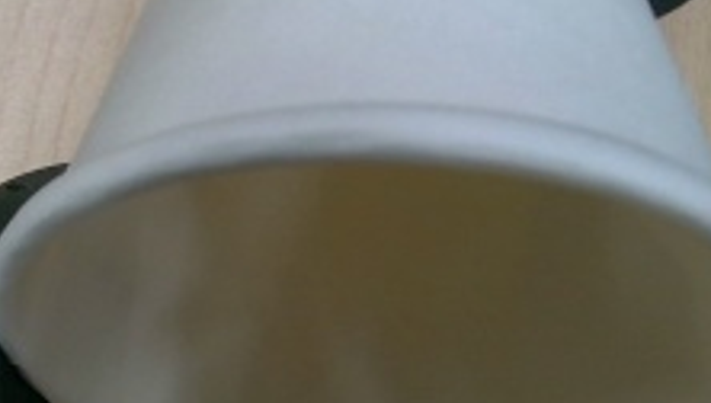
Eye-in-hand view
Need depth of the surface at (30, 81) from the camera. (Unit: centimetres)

The surface at (30, 81) sits about 15.4cm away.

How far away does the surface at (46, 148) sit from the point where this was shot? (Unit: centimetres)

Looks like 15.3cm.

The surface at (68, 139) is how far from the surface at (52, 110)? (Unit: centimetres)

Straight line: 0.8cm.

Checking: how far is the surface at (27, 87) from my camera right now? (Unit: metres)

The depth is 0.154m.

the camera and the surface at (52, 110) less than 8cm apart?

nope

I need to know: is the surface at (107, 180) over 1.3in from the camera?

yep

